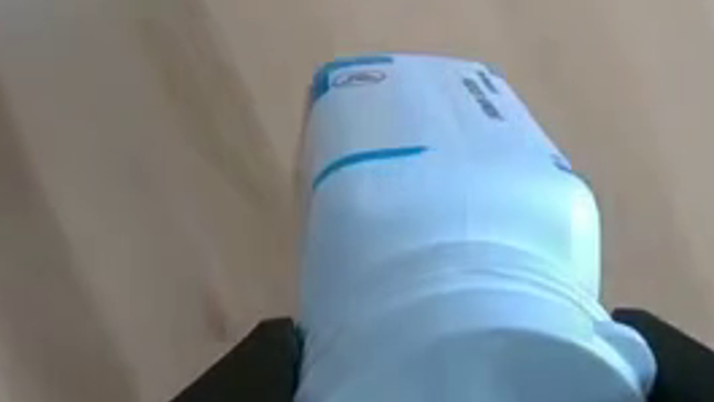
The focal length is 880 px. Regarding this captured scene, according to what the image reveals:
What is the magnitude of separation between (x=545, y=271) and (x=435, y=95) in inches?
1.67

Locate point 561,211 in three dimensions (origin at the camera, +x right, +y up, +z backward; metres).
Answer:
(0.025, -0.001, -0.104)

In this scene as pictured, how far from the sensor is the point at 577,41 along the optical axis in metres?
0.404

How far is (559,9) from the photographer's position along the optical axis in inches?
15.96

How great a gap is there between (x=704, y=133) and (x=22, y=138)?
0.304 meters

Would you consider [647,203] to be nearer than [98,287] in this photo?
No

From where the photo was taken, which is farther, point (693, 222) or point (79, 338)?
point (693, 222)

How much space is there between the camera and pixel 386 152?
112 millimetres

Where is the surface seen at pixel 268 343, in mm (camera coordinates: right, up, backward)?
(-10, -16, -97)

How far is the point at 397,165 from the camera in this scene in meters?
0.109

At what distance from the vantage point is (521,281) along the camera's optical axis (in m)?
0.089

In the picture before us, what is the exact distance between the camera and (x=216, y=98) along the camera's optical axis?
0.372 m

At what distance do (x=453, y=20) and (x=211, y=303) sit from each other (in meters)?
0.166

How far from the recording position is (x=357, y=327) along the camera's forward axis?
0.087 meters

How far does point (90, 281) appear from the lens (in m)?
0.352

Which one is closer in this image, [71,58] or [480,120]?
[480,120]

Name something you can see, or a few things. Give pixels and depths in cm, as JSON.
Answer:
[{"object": "white medicine bottle", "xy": [435, 257], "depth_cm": 9.3}]

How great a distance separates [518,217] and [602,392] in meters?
0.024
